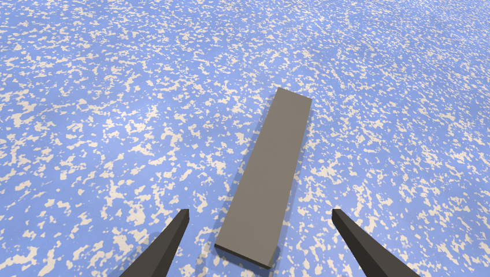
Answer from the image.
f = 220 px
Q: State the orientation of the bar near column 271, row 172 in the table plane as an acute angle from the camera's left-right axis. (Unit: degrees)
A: About 70 degrees.
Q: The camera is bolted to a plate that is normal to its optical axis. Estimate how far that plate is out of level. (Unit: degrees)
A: About 37 degrees.
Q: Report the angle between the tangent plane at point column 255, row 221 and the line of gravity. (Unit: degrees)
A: About 90 degrees.
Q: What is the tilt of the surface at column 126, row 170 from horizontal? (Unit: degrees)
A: About 0 degrees.
